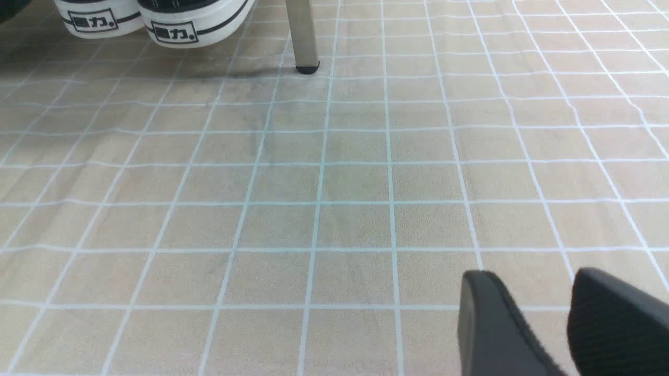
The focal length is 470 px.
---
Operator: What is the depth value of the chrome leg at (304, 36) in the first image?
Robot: 0.415 metres.
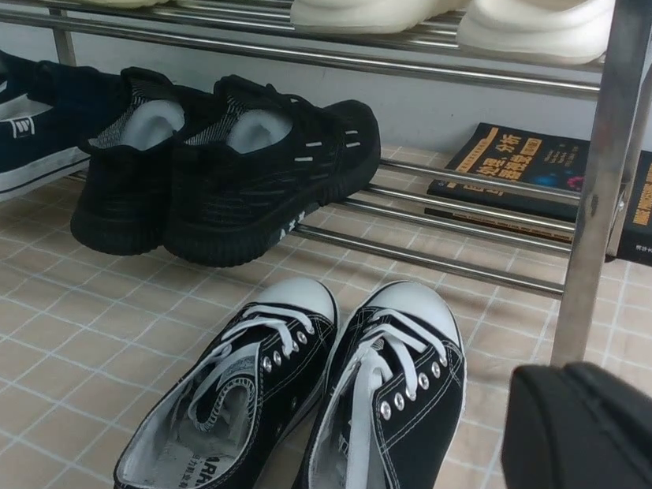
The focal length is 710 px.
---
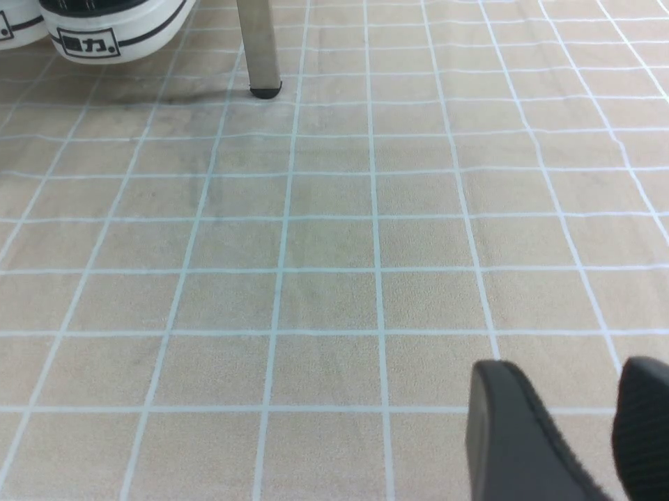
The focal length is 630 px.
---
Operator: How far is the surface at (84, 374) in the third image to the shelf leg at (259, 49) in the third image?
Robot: 0.243 metres.
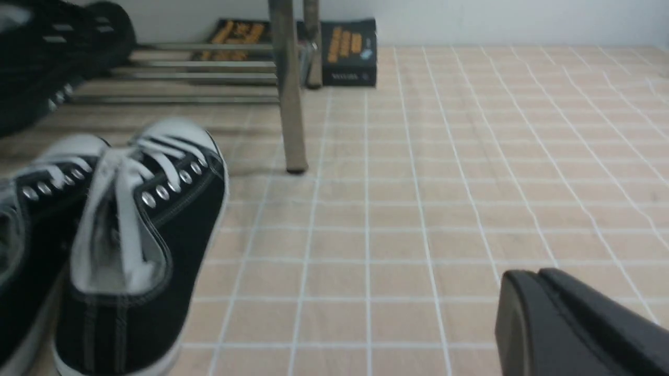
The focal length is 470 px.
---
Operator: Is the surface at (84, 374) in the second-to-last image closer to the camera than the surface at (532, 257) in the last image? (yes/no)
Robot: Yes.
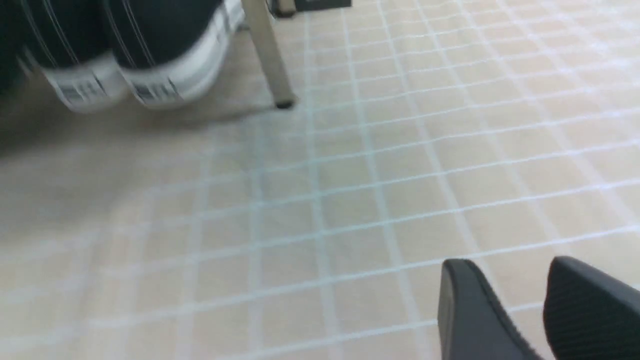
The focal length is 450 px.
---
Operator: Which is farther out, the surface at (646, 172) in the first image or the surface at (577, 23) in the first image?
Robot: The surface at (577, 23) in the first image.
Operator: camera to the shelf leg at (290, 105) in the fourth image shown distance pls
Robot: 0.436 metres.
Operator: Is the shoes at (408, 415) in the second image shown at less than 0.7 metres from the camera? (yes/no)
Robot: Yes.
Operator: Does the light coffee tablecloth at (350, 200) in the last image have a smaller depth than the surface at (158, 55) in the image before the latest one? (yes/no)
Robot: Yes.
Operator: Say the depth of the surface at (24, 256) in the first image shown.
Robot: 0.295 metres.
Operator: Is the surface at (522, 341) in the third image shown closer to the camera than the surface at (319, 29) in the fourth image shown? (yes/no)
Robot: Yes.
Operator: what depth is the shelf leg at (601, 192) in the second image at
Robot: 0.445 metres.
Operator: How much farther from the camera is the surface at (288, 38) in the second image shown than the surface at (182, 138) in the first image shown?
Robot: 0.170 metres.
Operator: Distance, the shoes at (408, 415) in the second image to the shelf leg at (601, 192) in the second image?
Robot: 0.177 metres.
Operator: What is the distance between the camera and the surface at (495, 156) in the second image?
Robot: 0.852 metres.
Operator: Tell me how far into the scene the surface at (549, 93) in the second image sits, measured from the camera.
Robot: 0.467 metres.
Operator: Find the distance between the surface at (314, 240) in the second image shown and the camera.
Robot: 0.727 metres.
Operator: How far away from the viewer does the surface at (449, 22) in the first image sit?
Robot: 0.503 metres.
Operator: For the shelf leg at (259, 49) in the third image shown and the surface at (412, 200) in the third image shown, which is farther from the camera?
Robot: The shelf leg at (259, 49) in the third image shown.
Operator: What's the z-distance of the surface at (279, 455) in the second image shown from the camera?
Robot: 0.472 metres.
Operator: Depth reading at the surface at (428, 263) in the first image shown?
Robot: 0.279 metres.
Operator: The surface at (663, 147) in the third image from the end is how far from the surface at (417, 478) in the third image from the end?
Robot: 0.266 metres.
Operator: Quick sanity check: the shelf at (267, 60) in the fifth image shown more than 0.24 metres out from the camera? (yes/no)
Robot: Yes.
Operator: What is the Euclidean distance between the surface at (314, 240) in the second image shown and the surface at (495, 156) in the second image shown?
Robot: 0.263 metres.
